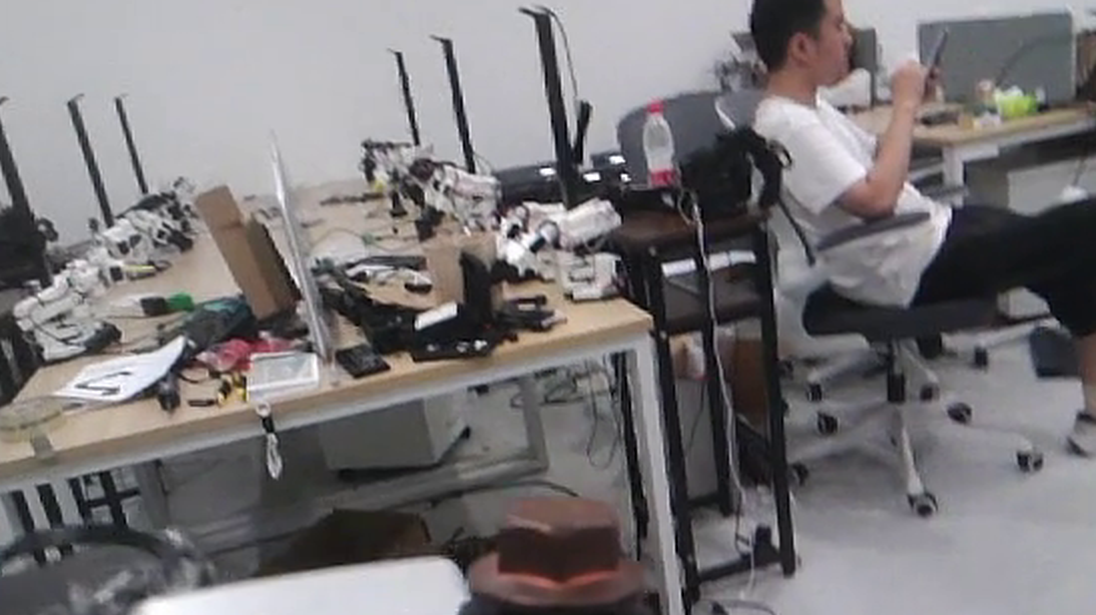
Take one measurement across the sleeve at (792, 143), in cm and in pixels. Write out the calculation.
Physical size ≈ 25.5 cm
Endpoints: (765, 115), (840, 195)
Apparent size = √((840 - 765)² + (195 - 115)²) = 110 px
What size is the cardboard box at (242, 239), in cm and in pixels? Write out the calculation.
Physical size ≈ 29.6 cm
Endpoints: (216, 188), (280, 310)
Apparent size = √((280 - 216)² + (310 - 188)²) = 138 px
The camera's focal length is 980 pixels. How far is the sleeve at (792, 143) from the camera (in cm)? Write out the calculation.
Distance from the camera = focal length · physical size / apparent size = 980 · 25.5 / 110 = 227.2 cm
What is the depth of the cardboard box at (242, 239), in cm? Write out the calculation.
Distance from the camera = focal length · physical size / apparent size = 980 · 29.6 / 138 = 210.2 cm
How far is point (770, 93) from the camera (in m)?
2.351
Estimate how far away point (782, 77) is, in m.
2.322
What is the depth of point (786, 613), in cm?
212.1
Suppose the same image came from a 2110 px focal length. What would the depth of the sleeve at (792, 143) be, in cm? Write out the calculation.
Distance from the camera = focal length · physical size / apparent size = 2110 · 25.5 / 110 = 489.1 cm
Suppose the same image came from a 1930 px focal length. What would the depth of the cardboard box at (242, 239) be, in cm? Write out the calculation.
Distance from the camera = focal length · physical size / apparent size = 1930 · 29.6 / 138 = 414.0 cm
